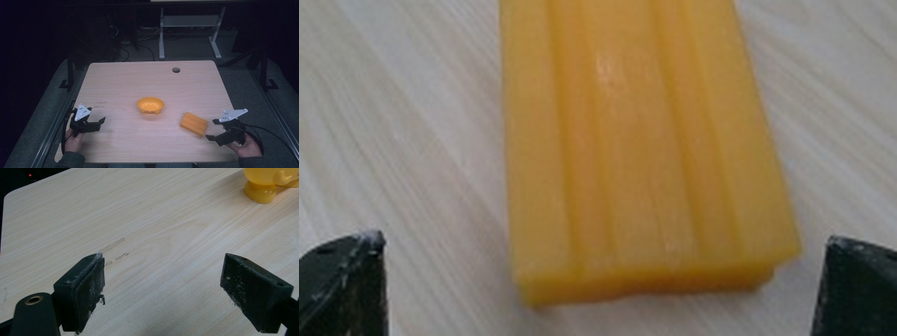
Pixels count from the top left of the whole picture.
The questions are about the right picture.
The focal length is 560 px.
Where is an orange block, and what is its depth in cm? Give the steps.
Position in the image: (639, 117)
Endpoints: (506, 133), (761, 112)
Size in pixels = sqrt((761 - 506)**2 + (133 - 112)**2) = 256 px
Real size ~ 7.0 cm
Distance = focal length * real size / size in pixels = 560 * 7.0 / 256 = 15.3 cm
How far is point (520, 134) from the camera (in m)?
0.151
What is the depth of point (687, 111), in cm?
15.3
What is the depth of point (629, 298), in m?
0.163
